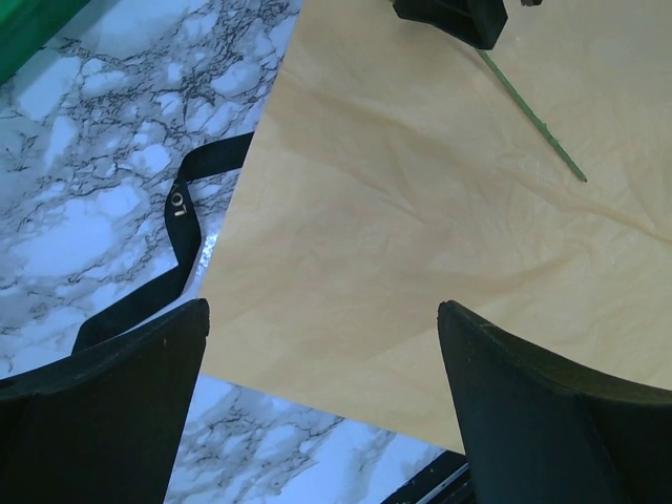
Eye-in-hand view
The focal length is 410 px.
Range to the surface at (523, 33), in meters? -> 0.337 m
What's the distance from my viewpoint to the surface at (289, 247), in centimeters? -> 34.1 cm
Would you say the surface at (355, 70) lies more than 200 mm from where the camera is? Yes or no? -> yes
